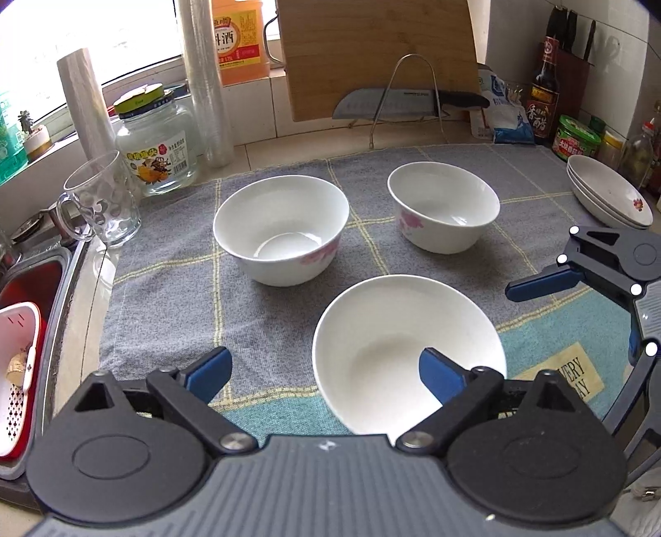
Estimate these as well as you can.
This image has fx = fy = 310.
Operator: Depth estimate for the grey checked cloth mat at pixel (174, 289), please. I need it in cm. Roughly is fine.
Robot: The grey checked cloth mat at pixel (174, 289) is at a depth of 26 cm.
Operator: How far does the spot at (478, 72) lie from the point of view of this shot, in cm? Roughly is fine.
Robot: The spot at (478, 72) is at a depth of 43 cm.
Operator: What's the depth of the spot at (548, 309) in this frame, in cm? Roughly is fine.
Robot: From where the picture was taken, the spot at (548, 309) is about 23 cm away.
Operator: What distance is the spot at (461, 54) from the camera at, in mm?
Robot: In camera coordinates, the spot at (461, 54) has a depth of 397 mm.
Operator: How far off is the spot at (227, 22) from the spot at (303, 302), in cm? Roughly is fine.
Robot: The distance separating the spot at (303, 302) and the spot at (227, 22) is roughly 41 cm.
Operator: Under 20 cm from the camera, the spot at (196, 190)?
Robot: No
